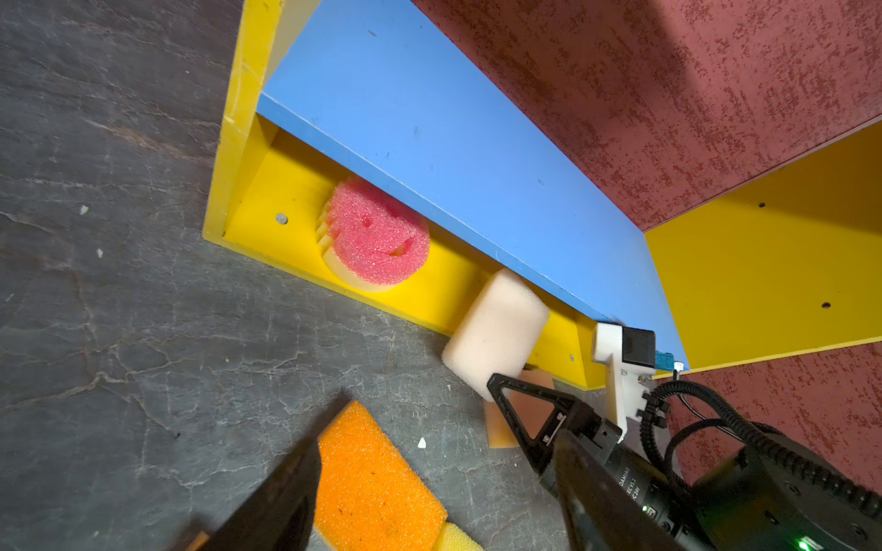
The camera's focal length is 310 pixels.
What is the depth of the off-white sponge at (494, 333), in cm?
31.8
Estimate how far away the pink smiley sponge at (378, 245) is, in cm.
26.5
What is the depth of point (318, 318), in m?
0.265
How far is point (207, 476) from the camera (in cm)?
18.6
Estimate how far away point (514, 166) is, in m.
0.277
